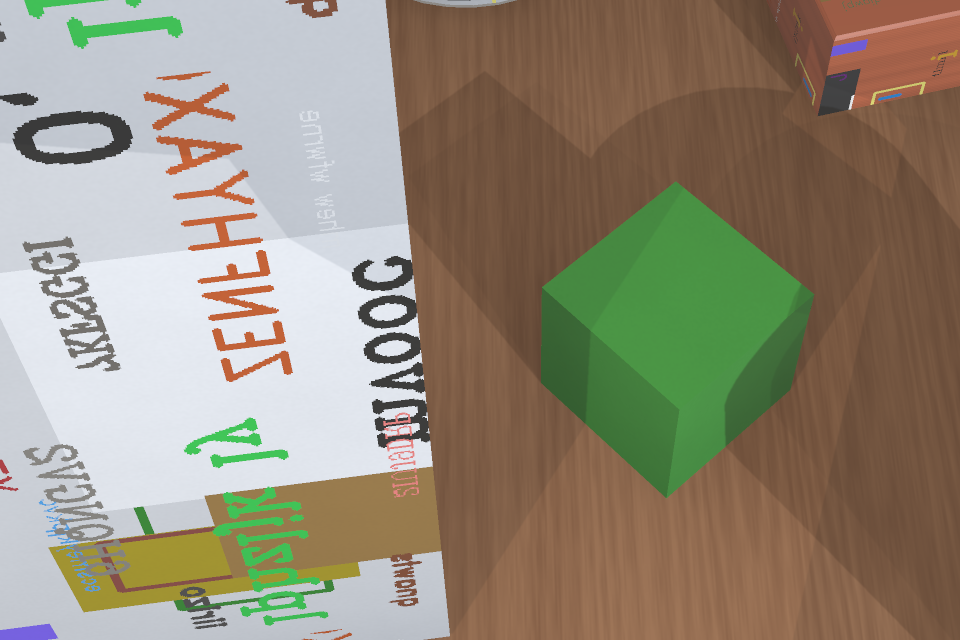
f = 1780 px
**Question:** Please tell me the depth of the cube at 671,337 as seen from the camera.
**Answer:** 355mm

**Question:** Please tell me the depth of the surface at 408,211 as seen from the camera.
**Answer:** 421mm

**Question:** Please tell me the depth of the surface at 394,580 as seen from the camera.
**Answer:** 336mm

